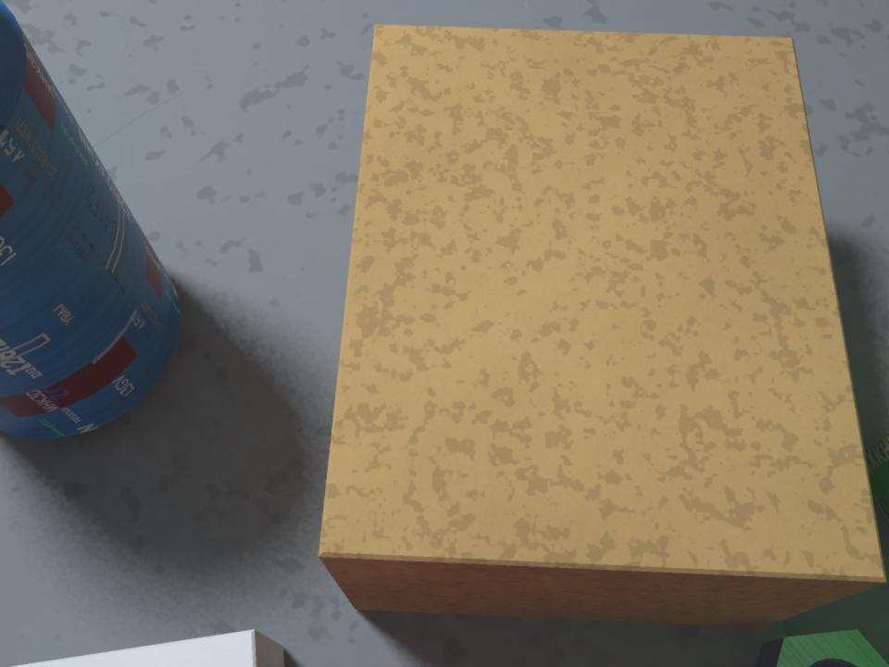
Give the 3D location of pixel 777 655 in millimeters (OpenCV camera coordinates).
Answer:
(83, 80, 212)

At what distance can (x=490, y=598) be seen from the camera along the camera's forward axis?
0.668 feet

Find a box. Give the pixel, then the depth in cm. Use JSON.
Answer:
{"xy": [593, 337], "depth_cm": 18.4}

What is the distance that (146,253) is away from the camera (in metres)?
0.236

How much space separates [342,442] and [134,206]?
15.6cm

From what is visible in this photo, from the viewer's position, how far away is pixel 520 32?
0.726 ft

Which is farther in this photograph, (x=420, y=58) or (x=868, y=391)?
(x=868, y=391)

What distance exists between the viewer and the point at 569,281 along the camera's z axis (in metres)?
0.190

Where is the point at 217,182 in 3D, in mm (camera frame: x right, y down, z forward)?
(-78, -51, 292)

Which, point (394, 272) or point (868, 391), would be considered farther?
point (868, 391)

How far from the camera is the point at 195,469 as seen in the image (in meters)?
0.249

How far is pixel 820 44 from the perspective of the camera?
1.044ft

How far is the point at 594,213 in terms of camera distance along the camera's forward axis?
7.77 inches

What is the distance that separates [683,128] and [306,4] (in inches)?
7.07

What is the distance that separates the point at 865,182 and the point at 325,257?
0.605ft

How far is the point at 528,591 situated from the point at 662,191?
0.097 m

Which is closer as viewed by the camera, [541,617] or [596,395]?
[596,395]

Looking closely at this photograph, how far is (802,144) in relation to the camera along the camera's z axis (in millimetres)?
206
